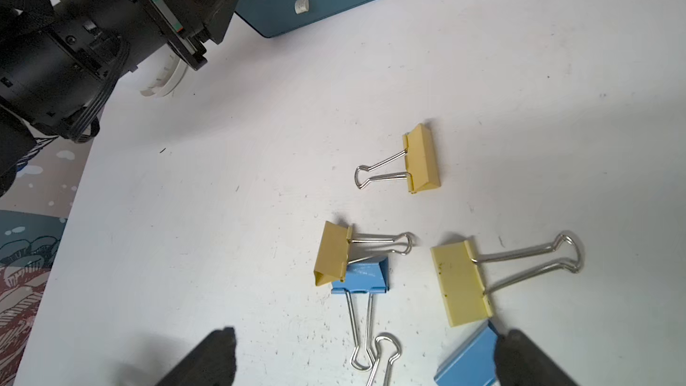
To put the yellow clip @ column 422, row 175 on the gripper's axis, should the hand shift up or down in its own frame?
down
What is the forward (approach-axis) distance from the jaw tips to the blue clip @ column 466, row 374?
~7 centimetres
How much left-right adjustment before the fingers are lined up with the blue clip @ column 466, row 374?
7 centimetres right
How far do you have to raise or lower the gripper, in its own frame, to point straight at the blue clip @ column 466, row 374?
12 centimetres down
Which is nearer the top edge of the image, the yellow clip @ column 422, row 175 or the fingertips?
the yellow clip @ column 422, row 175
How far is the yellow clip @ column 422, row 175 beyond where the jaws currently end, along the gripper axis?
~17 centimetres
